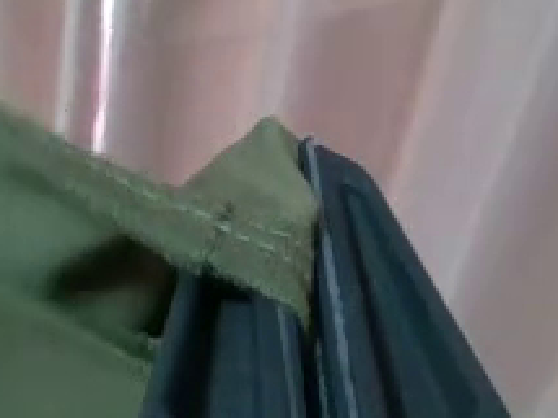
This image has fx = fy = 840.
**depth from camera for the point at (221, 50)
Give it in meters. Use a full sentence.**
The estimated depth of the point at (221, 50) from the camera is 0.705 meters.

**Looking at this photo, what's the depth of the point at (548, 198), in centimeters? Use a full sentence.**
The estimated depth of the point at (548, 198) from the camera is 63.6 centimeters.

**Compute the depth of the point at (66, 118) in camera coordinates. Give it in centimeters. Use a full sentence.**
Measured from the camera, the point at (66, 118) is 82.2 centimeters away.

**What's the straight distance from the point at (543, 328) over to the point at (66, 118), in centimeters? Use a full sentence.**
The Euclidean distance from the point at (543, 328) to the point at (66, 118) measures 47.9 centimeters.

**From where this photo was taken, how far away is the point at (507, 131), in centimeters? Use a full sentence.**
The camera is separated from the point at (507, 131) by 63.2 centimeters.

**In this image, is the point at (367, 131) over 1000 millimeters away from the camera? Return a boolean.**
false

